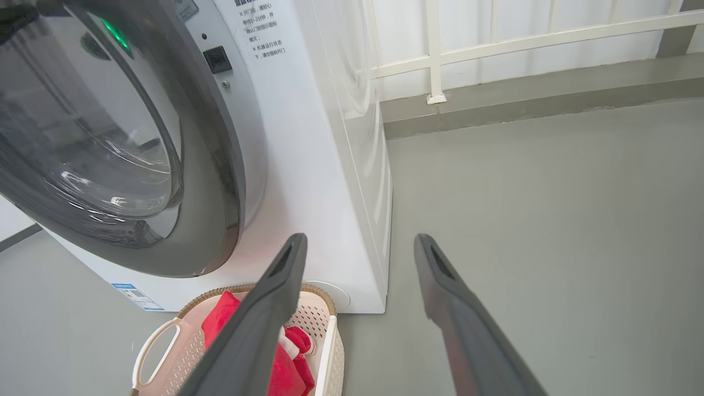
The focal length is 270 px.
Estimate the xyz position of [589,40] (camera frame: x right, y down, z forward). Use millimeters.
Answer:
(882, -578, 930)

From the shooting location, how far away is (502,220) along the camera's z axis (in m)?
0.609

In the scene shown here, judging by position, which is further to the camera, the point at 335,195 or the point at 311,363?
the point at 311,363

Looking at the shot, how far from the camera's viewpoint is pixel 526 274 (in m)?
0.495

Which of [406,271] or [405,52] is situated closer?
[406,271]

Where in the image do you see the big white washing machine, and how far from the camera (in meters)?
[308,165], 0.307 meters

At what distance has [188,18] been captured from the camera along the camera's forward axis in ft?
0.800

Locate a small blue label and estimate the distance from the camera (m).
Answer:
(134,293), 0.587 m

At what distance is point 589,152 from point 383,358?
769 millimetres

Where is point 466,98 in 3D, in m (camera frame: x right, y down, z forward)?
(0.448, -0.383, 1.019)

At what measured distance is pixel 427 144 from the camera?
3.138 ft

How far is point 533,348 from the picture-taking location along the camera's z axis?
39.9cm

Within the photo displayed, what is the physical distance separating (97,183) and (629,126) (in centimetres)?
127.9

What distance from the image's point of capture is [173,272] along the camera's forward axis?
0.398 metres

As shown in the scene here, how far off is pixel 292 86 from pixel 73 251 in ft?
2.000

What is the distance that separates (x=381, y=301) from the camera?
46.2cm

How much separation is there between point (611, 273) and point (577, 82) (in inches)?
30.29

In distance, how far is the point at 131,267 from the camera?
0.415 meters
